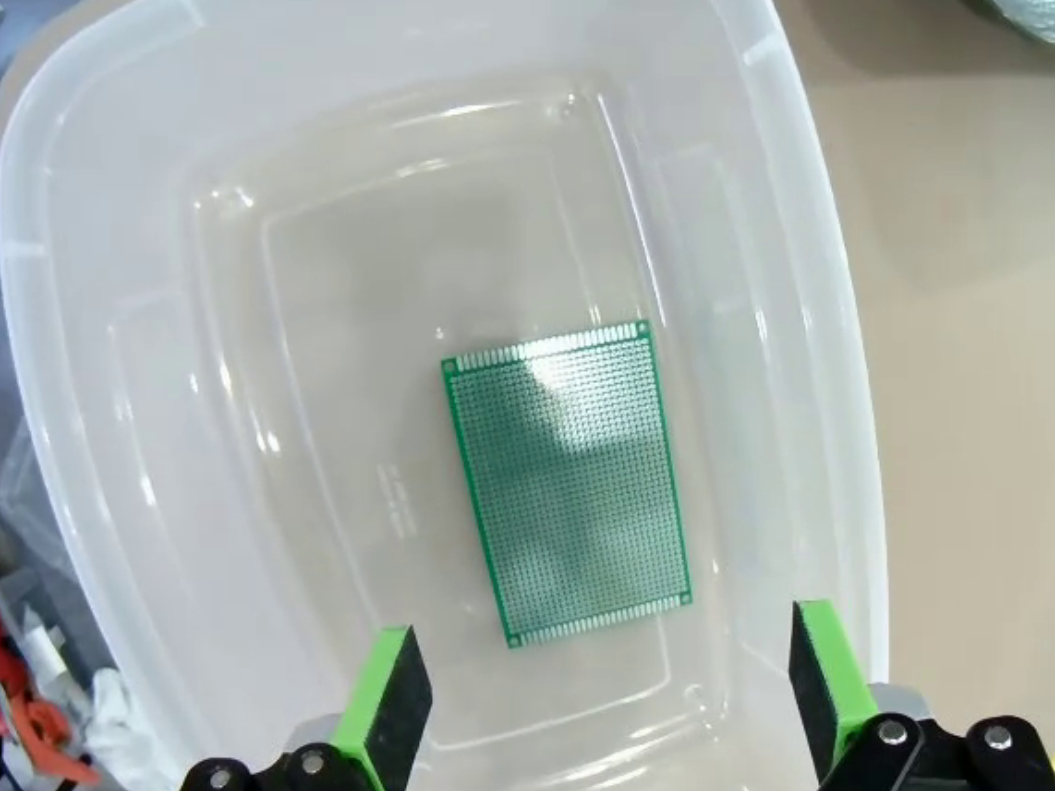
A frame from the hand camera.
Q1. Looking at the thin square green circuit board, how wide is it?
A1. about 7.9 cm

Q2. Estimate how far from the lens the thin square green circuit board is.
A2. about 25.5 cm

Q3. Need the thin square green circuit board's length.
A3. about 11.8 cm

